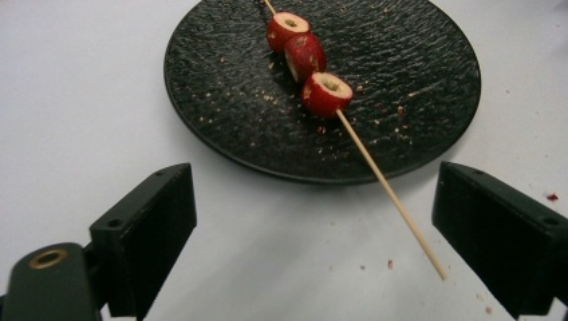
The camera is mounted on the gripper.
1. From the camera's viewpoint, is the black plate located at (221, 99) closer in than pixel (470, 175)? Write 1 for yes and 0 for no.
0
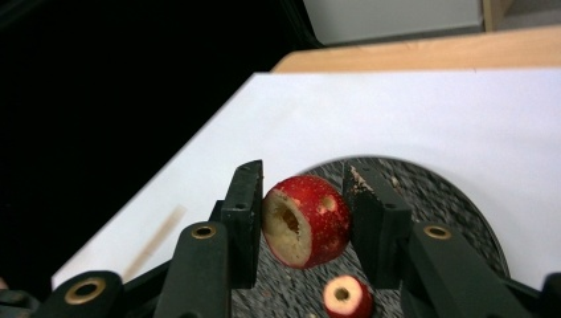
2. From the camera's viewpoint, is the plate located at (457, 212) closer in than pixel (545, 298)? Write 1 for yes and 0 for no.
0
